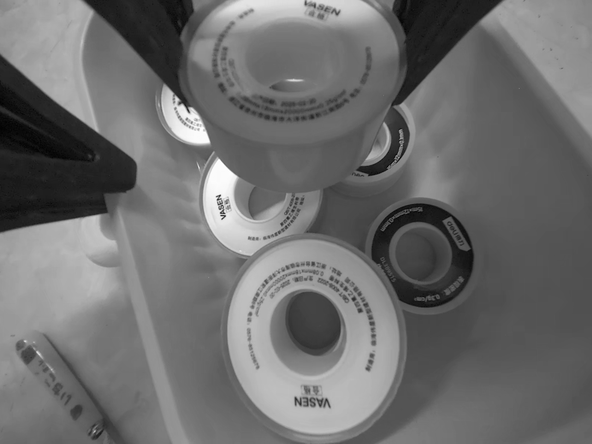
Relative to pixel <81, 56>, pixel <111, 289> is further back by 3.8 cm.
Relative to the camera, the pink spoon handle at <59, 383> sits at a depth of 15.4 cm.
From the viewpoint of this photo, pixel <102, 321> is 16.0 cm away.
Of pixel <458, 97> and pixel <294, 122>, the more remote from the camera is pixel <458, 97>.
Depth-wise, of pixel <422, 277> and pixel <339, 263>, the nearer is pixel <339, 263>.
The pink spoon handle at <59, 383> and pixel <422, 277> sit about 22.6 cm from each other.
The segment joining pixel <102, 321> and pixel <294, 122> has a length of 17.9 cm.
